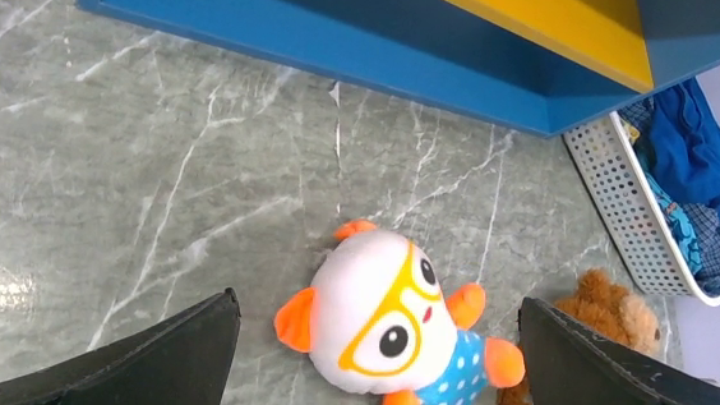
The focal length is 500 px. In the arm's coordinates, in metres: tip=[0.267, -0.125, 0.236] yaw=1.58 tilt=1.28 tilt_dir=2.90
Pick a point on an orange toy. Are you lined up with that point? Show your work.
Orange toy: at (378, 330)
Where the gripper would land if it went straight down: (170, 356)
Offset right in the picture ≈ 0.106 m
Offset up in the picture ≈ 0.018 m
Picture right, in the arm's axes = (cos(yaw), sin(yaw)) = (cos(1.58), sin(1.58)) = (-0.009, 1.000)
Picture up, in the arm's axes = (-sin(yaw), cos(yaw)) = (-1.000, -0.009)
Move = offset right * picture right + offset up * picture up = 0.106 * (-0.009, 1.000) + 0.018 * (-1.000, -0.009) = (-0.019, 0.106) m
New position = tip + move = (0.267, -0.125) + (-0.019, 0.106) = (0.248, -0.019) m
Distance to move = sqrt((-0.019)^2 + 0.106^2) = 0.108 m
Lined up (within 0.02 m)? 0.108 >= 0.02, so no
